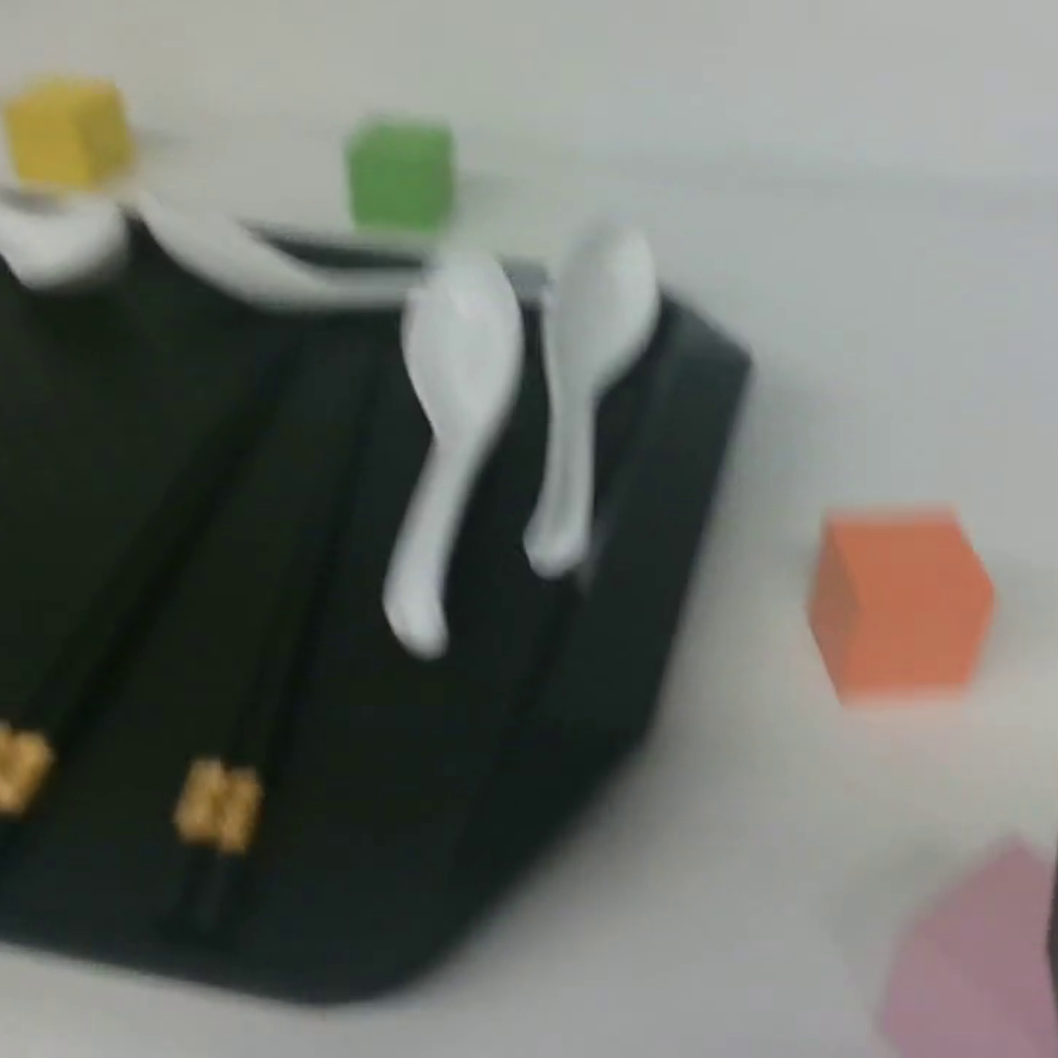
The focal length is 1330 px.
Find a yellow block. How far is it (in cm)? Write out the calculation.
Location: (62, 119)
Edge pixels: (8, 147), (126, 119)
Apparent size = sqrt((126 - 8)^2 + (147 - 119)^2) = 121 px
Real size: about 4.8 cm
Depth = focal length * real size / apparent size = 1330 * 4.8 / 121 = 52.8 cm
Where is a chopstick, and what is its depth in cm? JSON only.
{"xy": [3, 769], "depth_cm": 30.2}
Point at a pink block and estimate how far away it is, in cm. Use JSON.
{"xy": [970, 979], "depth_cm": 23.6}
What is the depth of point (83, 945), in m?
0.265
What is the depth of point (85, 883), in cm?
28.0
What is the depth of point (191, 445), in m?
0.409
